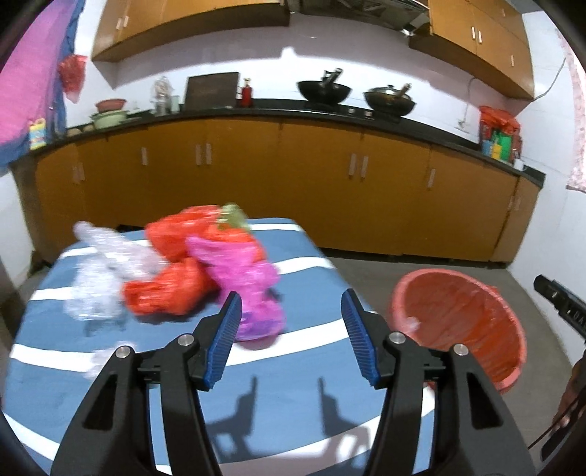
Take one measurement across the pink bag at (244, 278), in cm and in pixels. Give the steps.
Real size ≈ 6.8 cm
Edge pixels: (220, 292), (271, 264)
Size in the image = √((271 - 220)² + (292 - 264)²) = 58 px
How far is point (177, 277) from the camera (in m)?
0.239
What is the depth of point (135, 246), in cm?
22.6
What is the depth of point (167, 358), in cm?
6.0
